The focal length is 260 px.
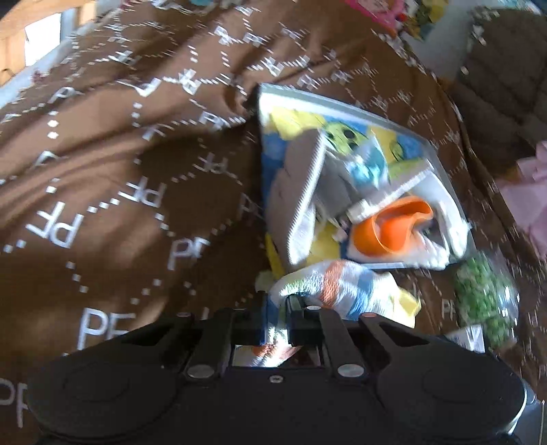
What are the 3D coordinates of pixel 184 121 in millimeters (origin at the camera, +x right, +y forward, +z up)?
(-81, 200, 102)

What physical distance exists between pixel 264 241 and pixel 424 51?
41.22 inches

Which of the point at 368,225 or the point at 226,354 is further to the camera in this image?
the point at 368,225

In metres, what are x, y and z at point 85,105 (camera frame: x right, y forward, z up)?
(-0.142, 0.131, 0.098)

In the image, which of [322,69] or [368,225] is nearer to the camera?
[368,225]

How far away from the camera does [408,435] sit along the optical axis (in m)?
0.035

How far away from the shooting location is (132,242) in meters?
0.157

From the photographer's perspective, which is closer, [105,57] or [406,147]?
[105,57]

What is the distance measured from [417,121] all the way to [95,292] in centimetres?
57.8

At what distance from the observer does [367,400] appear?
49 millimetres

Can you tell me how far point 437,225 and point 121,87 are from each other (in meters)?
0.363

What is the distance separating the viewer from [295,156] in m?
0.161

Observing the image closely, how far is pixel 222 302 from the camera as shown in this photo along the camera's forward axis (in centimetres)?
18.7

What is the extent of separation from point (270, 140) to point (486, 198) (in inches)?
19.24

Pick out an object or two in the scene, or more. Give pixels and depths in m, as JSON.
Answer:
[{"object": "striped cloth", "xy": [336, 282], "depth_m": 0.152}, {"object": "brown bedspread", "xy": [102, 178], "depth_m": 0.150}]

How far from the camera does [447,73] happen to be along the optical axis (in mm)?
729

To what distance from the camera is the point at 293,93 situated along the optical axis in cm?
32.6

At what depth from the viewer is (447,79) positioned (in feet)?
2.466
